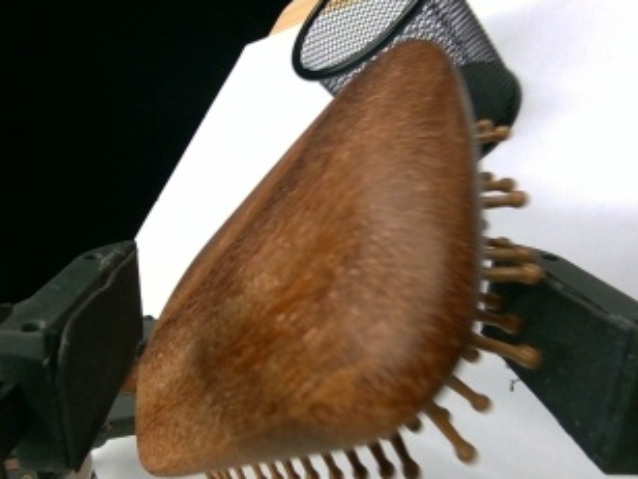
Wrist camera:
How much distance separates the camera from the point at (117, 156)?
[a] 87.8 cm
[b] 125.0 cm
b

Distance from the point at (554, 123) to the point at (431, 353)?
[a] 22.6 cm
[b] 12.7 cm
a

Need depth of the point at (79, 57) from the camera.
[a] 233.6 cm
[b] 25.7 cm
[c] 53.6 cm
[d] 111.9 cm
d

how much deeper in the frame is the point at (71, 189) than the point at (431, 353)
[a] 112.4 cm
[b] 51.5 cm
a

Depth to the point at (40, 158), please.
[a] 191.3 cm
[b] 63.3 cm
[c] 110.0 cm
c

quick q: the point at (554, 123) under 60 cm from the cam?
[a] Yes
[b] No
a

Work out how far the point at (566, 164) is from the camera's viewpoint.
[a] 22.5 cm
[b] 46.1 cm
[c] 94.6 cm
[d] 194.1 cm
a

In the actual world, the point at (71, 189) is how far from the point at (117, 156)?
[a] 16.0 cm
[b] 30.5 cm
a

